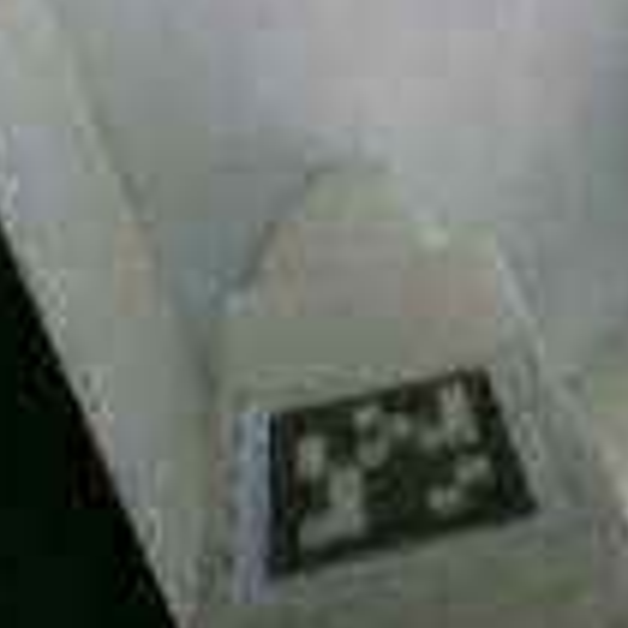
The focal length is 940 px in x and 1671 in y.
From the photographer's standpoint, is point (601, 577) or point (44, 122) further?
point (44, 122)

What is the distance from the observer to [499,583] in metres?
0.065

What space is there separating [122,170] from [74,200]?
0.021 metres

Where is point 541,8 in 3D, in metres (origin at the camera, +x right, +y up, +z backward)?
(0.032, 0.024, -0.132)

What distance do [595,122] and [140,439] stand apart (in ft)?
0.226

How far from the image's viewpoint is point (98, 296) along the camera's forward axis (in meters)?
0.112

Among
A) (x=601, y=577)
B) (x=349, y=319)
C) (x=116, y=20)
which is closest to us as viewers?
(x=601, y=577)

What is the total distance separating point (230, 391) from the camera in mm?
96

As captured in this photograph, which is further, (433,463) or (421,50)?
(421,50)

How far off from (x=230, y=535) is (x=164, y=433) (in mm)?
42

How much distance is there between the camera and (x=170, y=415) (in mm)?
119

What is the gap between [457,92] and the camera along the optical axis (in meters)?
0.134

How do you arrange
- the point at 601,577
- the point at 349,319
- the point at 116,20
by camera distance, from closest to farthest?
the point at 601,577 → the point at 349,319 → the point at 116,20

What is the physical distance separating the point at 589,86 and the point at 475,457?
0.067 meters

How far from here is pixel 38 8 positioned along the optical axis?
12.7 centimetres

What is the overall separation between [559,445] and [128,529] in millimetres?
83

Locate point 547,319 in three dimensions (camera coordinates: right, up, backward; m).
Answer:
(0.035, 0.000, -0.139)

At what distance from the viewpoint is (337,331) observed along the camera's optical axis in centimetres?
10.1

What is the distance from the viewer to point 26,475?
0.466ft

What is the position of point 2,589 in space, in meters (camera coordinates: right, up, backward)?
(-0.046, -0.023, -0.144)

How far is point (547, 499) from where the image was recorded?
0.071m

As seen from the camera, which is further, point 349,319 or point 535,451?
point 349,319
